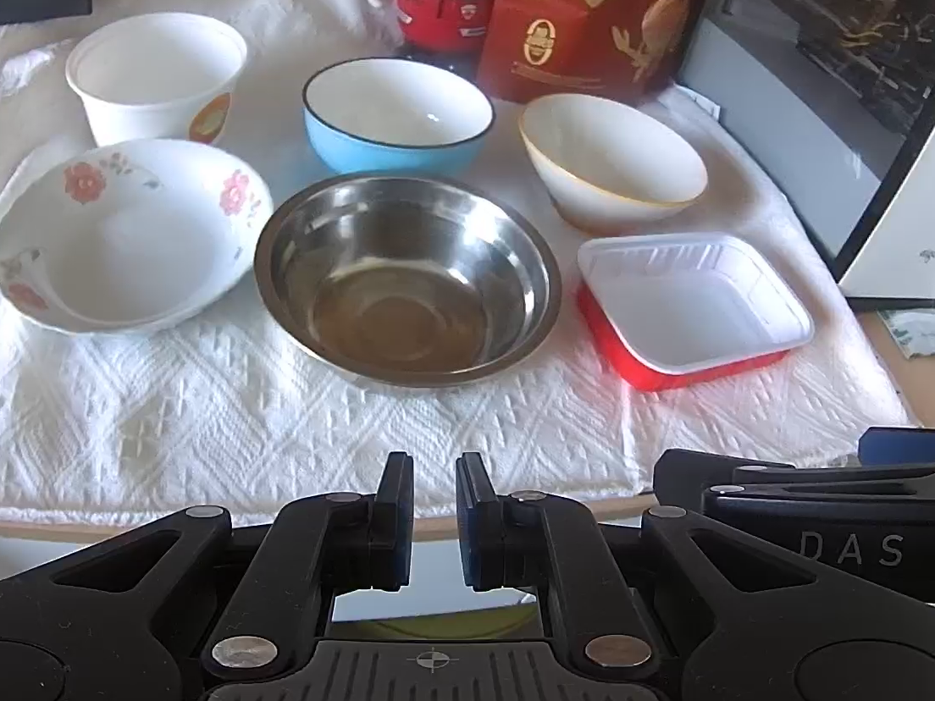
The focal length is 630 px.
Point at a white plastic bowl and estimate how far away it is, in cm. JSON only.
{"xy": [614, 170], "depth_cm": 50.9}
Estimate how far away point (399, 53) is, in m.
0.63
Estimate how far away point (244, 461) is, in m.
0.30
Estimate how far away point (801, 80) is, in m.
0.49
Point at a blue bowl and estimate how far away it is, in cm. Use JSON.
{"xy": [374, 113], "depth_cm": 48.7}
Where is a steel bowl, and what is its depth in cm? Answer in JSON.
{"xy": [407, 281], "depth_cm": 40.2}
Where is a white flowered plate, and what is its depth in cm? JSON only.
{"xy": [134, 235], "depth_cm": 39.7}
